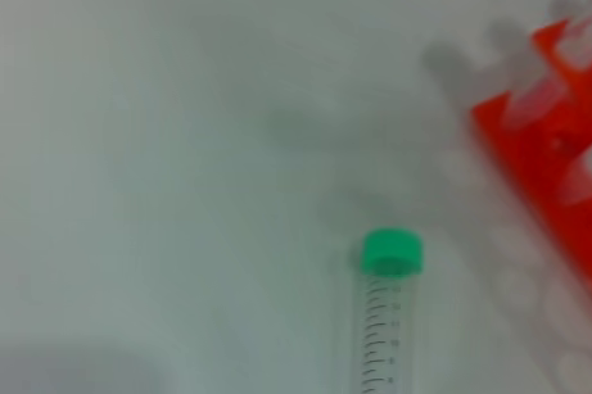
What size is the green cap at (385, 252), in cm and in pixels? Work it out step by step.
Actual size ≈ 2.0 cm
Edges: (362, 252), (421, 252)
Apparent size = 421 - 362 = 59 px
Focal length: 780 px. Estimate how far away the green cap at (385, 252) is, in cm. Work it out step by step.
Distance from the camera = focal length · actual size / apparent size = 780 · 2.0 / 59 = 26.4 cm
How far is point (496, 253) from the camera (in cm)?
29.6
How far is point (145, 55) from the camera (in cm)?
29.2
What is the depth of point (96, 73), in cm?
28.4
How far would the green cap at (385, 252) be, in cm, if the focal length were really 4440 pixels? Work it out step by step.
Distance from the camera = focal length · actual size / apparent size = 4440 · 2.0 / 59 = 150.5 cm
